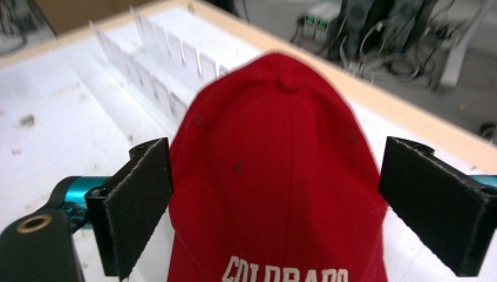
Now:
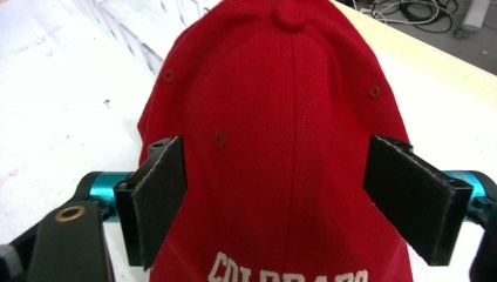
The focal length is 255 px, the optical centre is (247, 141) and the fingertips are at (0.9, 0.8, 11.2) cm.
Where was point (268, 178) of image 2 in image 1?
[273, 196]
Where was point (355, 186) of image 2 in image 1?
[337, 207]
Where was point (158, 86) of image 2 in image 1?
[189, 126]
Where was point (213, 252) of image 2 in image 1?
[227, 257]
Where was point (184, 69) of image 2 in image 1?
[210, 116]
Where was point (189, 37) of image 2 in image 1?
[215, 92]
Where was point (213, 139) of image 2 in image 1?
[233, 166]
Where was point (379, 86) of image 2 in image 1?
[355, 133]
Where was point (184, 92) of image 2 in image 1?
[210, 133]
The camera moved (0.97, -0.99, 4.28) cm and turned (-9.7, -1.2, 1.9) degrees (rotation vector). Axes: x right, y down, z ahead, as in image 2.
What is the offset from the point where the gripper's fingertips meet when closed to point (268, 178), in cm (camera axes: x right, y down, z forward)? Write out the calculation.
Same point in image 1: (273, 196)
Lens distortion: small
With the camera's turn undone = (273, 196) rotated by (9.7, 1.2, -1.9) degrees = (279, 151)
Shift in y = 151 - 178 = -27 px
Pixels from centre = 151 - 141 = 10 px
Depth = (focal length * move down - pixels from centre * move ahead) / shift = (255 * (-0.99) - 10 * 4.28) / (-27) = (-252.45 - 42.8) / (-27) = -295.25 / (-27) = 10.9 cm
Right of the camera = (x - centre x) * depth / focal length = (268 - 247) * 10.9 / 255 = 0.9 cm
Down from the camera = (y - centre y) * depth / focal length = (178 - 141) * 10.9 / 255 = 1.6 cm
Offset = (right, down, depth) - fingertips = (0.9, 1.6, 10.9) - (0.9, 0.8, 11.2) = (0.0, 0.8, -0.3) cm
Would the fingertips close on that exact spot? yes
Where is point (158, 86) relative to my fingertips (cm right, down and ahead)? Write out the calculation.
Same point in image 1: (189, 126)
Lens distortion: small
With the camera's turn undone = (189, 126) rotated by (9.7, 1.2, -1.9) degrees = (192, 84)
Shift in x = 192 - 158 = 34 px
Pixels from centre = 192 - 247 = -55 px
Depth = (focal length * move right - pixels from centre * move ahead) / shift = (255 * 0.97 - (-55) * 4.28) / 34 = (247.35 - (-235.4)) / 34 = 482.75 / 34 = 14.2 cm
Right of the camera = (x - centre x) * depth / focal length = (158 - 247) * 14.2 / 255 = -5.0 cm
Down from the camera = (y - centre y) * depth / focal length = (86 - 141) * 14.2 / 255 = -3.1 cm
Offset = (right, down, depth) - fingertips = (-5.0, -3.1, 14.2) - (0.9, 0.8, 11.2) = (-5.9, -3.9, 3.0) cm
Would the fingertips close on that exact spot? no
